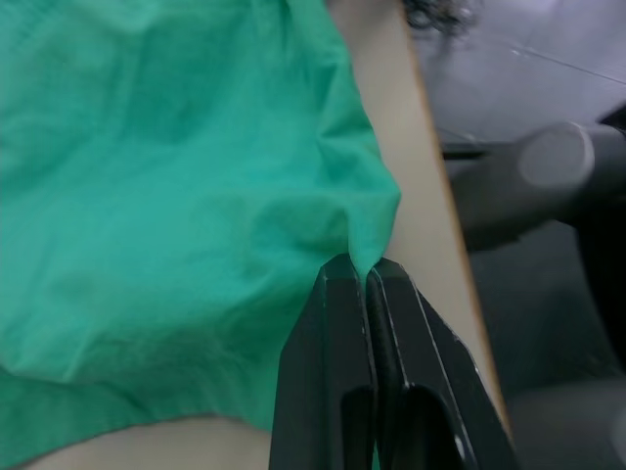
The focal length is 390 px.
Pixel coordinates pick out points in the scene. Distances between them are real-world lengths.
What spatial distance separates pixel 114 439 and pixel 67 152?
12.6 centimetres

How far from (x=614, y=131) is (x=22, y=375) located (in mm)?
474

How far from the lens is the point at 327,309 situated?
0.07m

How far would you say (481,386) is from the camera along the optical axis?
5.9 cm

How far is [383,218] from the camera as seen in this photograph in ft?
0.30

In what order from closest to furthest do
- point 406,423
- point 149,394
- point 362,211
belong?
point 406,423 → point 362,211 → point 149,394

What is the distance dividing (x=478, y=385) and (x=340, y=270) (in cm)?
3.3

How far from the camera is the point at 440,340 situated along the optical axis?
0.213ft

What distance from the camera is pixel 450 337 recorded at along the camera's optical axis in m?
0.07

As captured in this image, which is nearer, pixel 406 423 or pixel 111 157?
pixel 406 423

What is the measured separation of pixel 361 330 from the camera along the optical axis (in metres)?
0.07

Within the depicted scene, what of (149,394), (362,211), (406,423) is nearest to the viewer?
(406,423)

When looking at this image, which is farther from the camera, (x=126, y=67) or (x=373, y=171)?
(x=126, y=67)

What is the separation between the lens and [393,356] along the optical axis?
6.2cm

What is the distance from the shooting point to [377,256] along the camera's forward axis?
0.09m

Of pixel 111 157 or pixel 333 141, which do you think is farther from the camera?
pixel 111 157

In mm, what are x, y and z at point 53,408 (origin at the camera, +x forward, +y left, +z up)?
(141, 97, -65)

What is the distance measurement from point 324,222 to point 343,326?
0.131ft

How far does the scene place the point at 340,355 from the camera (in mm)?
61

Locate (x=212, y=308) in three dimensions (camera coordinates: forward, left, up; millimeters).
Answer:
(103, 27, -20)

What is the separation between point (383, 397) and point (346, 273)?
25 millimetres

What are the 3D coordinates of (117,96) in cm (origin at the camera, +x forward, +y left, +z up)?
(17.4, 8.9, 6.3)

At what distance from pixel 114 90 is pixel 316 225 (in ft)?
0.44
